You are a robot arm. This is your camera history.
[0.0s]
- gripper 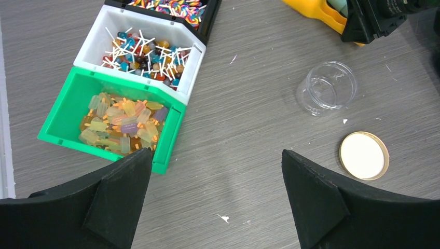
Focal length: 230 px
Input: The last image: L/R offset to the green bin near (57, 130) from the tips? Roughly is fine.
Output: 24 cm left.
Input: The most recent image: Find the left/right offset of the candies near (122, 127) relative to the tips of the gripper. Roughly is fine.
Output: 16 cm left.
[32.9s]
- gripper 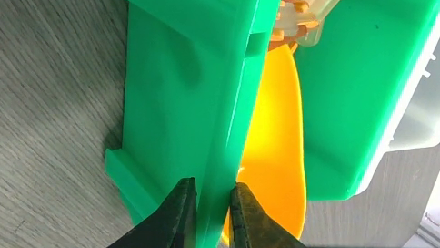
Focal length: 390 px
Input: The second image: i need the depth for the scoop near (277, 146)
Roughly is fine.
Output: 20 cm.
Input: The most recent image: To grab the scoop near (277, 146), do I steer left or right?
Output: Right.
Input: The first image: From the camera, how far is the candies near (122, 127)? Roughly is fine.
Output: 36 cm.
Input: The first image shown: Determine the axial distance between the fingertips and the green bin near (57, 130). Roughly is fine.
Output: 12 cm.
